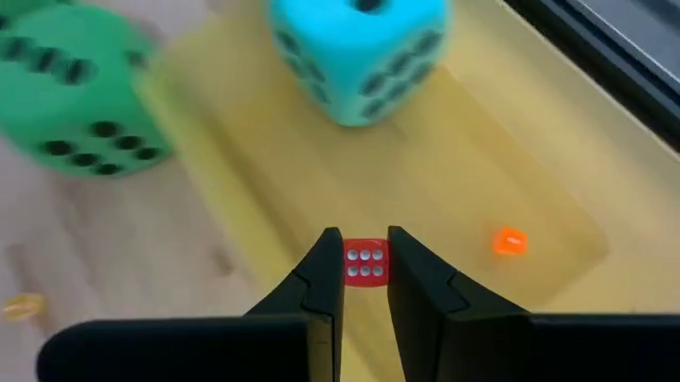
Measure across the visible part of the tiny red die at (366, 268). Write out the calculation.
Real size ≈ 1.4 cm
Edge pixels: (366, 239), (366, 287)
Size in pixels = 287 - 239 = 48 px
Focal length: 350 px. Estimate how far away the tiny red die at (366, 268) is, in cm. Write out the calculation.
Depth = focal length × real size / size in pixels = 350 × 1.4 / 48 = 10.2 cm
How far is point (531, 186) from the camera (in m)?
0.23
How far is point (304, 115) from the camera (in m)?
0.25
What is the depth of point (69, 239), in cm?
24.6
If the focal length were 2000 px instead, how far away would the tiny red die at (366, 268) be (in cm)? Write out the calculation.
Depth = focal length × real size / size in pixels = 2000 × 1.4 / 48 = 58.3 cm
